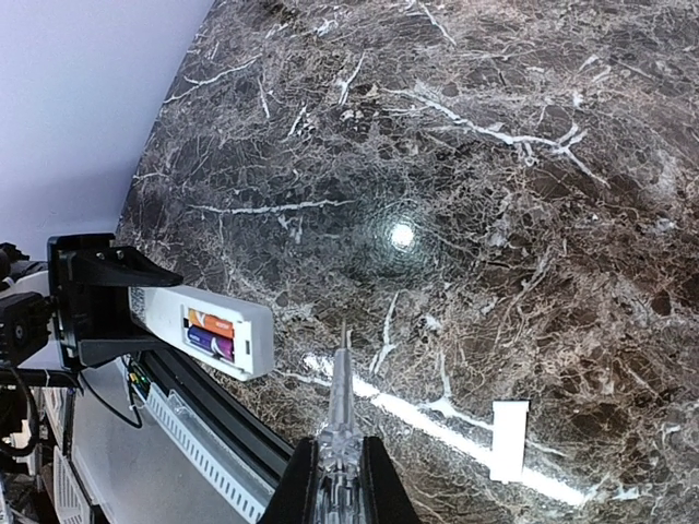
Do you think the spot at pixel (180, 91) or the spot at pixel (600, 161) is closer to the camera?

The spot at pixel (600, 161).

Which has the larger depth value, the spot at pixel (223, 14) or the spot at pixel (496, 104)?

The spot at pixel (223, 14).

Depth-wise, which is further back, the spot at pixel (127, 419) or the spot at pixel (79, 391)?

The spot at pixel (79, 391).

